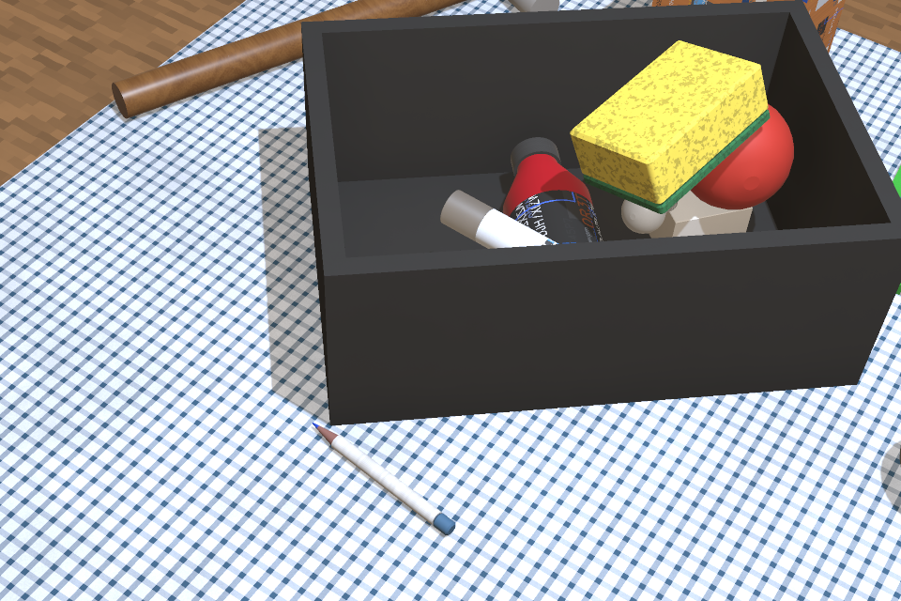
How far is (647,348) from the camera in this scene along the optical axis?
0.73 m

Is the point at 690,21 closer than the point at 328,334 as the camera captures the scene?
No

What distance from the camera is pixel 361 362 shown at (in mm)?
704

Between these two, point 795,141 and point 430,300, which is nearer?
point 430,300

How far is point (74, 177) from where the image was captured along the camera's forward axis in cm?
86.3

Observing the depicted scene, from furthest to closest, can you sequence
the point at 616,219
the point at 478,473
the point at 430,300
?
the point at 616,219, the point at 478,473, the point at 430,300

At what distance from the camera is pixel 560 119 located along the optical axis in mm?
850

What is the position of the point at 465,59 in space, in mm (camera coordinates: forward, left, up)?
(805, -9, 142)

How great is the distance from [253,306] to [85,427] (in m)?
0.12

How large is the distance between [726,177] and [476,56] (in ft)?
0.54

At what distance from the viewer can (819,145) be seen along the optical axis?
778 mm

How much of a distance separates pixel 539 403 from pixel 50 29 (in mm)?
1458

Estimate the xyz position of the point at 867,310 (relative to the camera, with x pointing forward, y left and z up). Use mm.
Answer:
(726, -222, -5)

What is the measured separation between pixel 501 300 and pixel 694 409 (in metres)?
0.15

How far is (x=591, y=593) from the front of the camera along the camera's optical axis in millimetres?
680

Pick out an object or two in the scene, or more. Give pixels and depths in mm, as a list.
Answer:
- pen [389,481]: 710 mm

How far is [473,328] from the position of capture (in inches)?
27.37

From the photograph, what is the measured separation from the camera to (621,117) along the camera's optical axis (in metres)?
0.73
